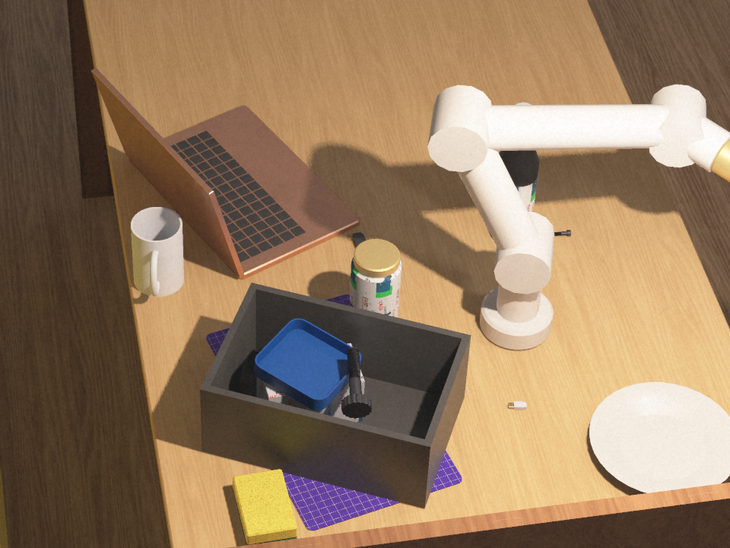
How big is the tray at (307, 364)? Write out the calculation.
Actual span ≈ 12.0 cm
Edge pixels: (269, 342), (345, 386)
Span in the image = √((345 − 269)² + (386 − 342)²) = 88 px
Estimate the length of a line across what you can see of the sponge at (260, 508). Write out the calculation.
Actual span ≈ 6.6 cm
Edge pixels: (239, 513), (290, 501)
Span in the image = √((290 − 239)² + (513 − 501)²) = 52 px
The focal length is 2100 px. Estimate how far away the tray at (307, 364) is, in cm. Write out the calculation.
Depth = focal length × actual span ÷ span in the image = 2100 × 12.0 ÷ 88 = 286.4 cm
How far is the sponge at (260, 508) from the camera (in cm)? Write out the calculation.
Depth = focal length × actual span ÷ span in the image = 2100 × 6.6 ÷ 52 = 266.5 cm
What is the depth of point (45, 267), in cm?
405.9
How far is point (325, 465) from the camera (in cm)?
266.2
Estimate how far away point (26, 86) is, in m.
4.441
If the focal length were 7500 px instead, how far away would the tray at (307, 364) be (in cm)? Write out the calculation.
Depth = focal length × actual span ÷ span in the image = 7500 × 12.0 ÷ 88 = 1022.7 cm
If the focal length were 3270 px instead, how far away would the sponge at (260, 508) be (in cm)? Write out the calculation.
Depth = focal length × actual span ÷ span in the image = 3270 × 6.6 ÷ 52 = 415.0 cm
